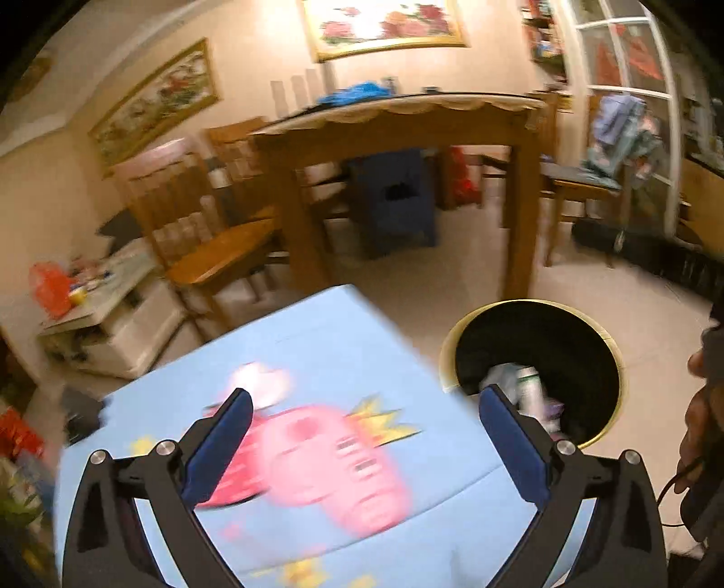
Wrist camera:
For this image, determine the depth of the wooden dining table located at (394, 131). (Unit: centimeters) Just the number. 60.2
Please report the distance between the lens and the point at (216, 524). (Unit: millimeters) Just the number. 165
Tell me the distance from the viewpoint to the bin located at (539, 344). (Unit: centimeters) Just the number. 38.1
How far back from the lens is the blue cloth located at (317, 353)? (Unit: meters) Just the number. 0.322
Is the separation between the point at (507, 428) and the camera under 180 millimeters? Yes.
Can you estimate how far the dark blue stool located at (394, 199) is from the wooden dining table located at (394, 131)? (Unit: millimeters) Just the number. 728
